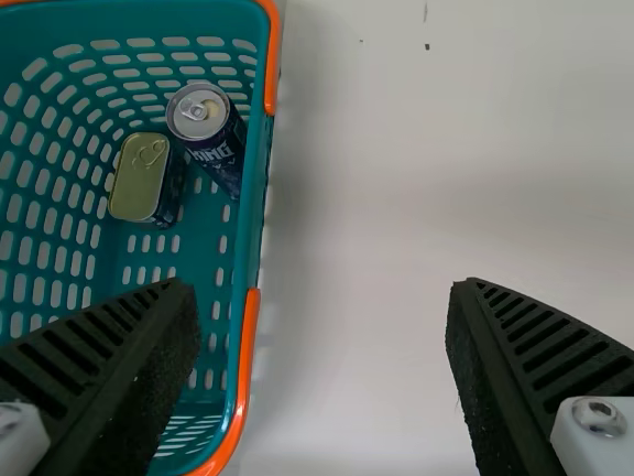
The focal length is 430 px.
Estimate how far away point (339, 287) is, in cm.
32.8
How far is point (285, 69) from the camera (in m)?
0.376
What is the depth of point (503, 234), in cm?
33.0
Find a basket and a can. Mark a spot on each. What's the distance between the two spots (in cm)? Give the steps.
Basket: at (94, 65), depth ≈ 41.6 cm
Can: at (201, 115), depth ≈ 35.3 cm
Difference across the image ≈ 14.6 cm
Depth difference = 41.6 − 35.3 = 6.3 cm
Distance = √(difference across the image² + depth difference²) = √(14.6² + 6.3²) = 15.9 cm
